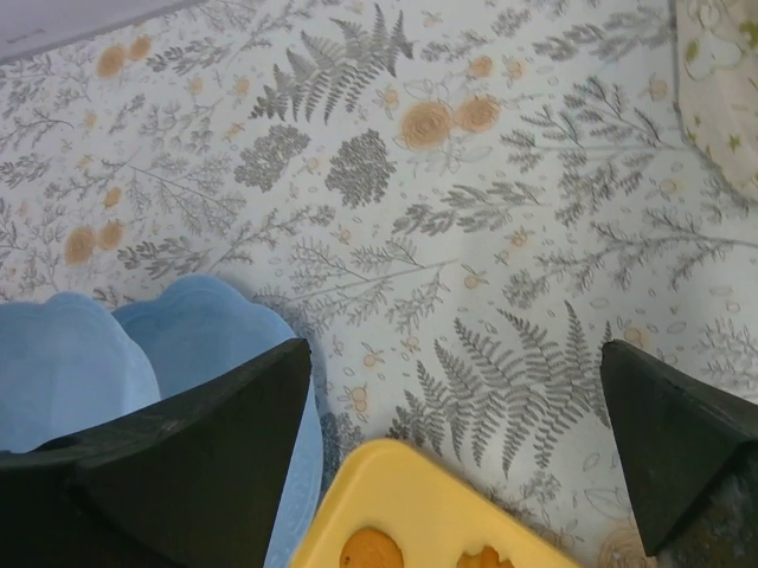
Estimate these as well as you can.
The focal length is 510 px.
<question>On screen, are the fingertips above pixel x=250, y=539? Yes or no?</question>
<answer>Yes.</answer>
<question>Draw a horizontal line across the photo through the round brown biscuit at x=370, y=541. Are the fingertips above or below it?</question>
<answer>Above.</answer>
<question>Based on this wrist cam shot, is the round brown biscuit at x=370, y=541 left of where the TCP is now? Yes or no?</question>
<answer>yes</answer>
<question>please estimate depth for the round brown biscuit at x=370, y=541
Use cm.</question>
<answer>Approximately 31.7 cm.</answer>
